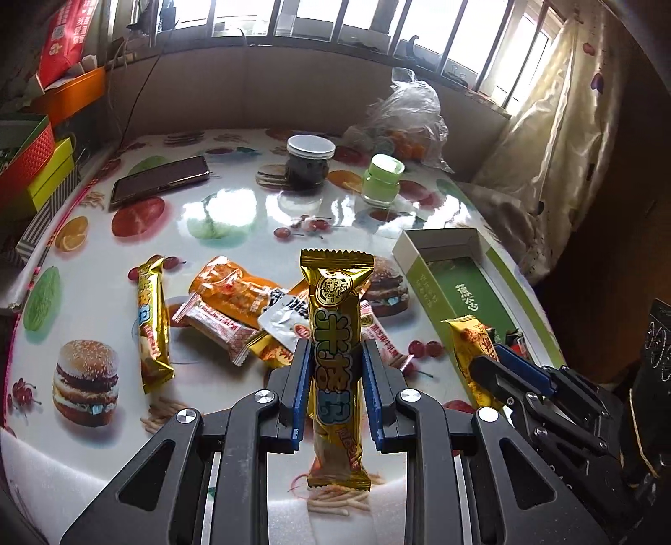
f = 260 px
Camera-to-green jar at pixel [384, 180] range?
Answer: about 0.34 metres
In the real world, how wide is the green jar at pixel [384, 180]?
Answer: about 0.05 metres
I'd like the distance from the camera to the phone.
Answer: about 0.30 metres
Determine whether the plastic bag or the long gold snack bar is closer to the camera.
Answer: the long gold snack bar
